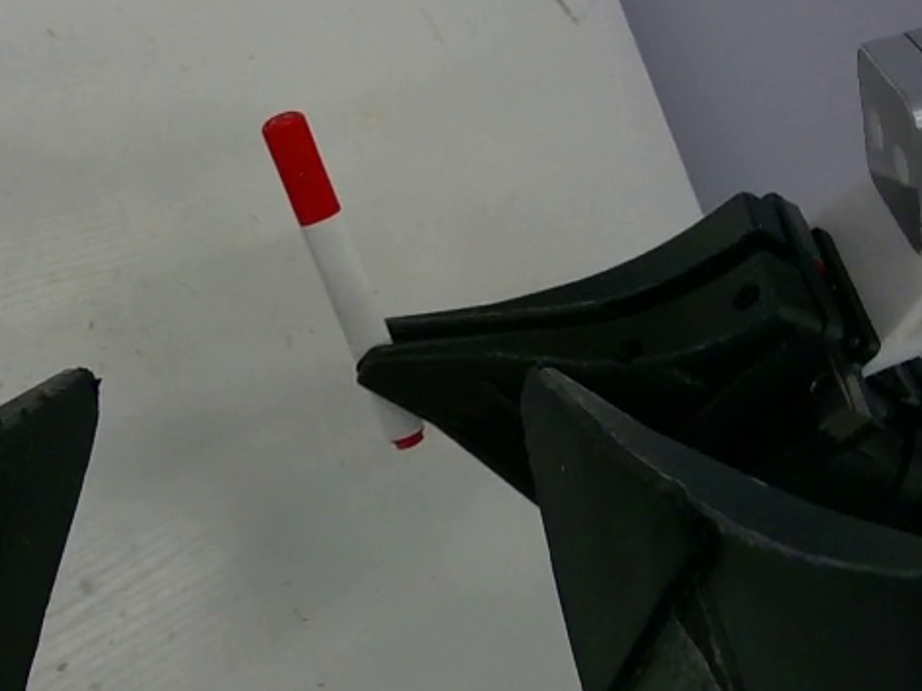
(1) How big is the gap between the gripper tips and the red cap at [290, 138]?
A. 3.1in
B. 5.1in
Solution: A. 3.1in
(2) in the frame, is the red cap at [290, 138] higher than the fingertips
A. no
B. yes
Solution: B. yes
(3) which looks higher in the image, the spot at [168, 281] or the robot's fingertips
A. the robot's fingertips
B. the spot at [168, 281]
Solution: B. the spot at [168, 281]
